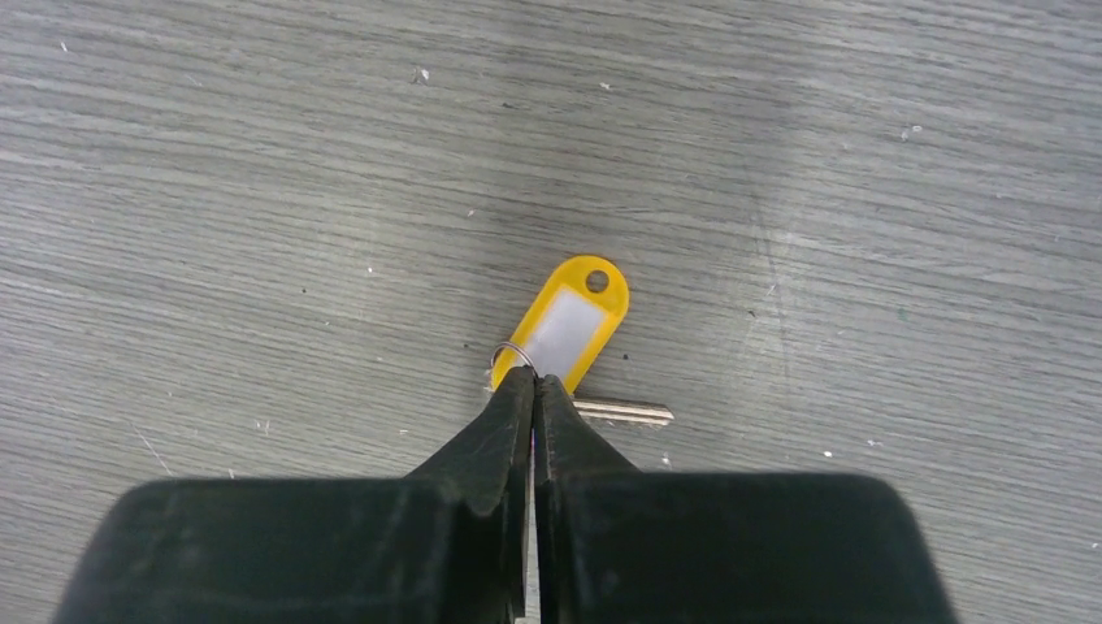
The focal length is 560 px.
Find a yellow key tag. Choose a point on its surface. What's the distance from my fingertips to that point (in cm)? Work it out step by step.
Where the fingertips would meet: at (532, 387), depth: about 14.9 cm
Yellow key tag: at (572, 319), depth: about 14.8 cm
Ahead = object depth - fingertip depth = 14.8 - 14.9 = -0.1 cm
Right of the fingertips: about 1.0 cm
Down from the fingertips: about -1.8 cm
Straight-line distance = sqrt(ahead^2 + right^2 + down^2) = sqrt((-0.1)^2 + 1.0^2 + (-1.8)^2) = 2.1 cm
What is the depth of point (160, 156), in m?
0.151
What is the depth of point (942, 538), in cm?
16.1
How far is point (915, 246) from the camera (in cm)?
13.9
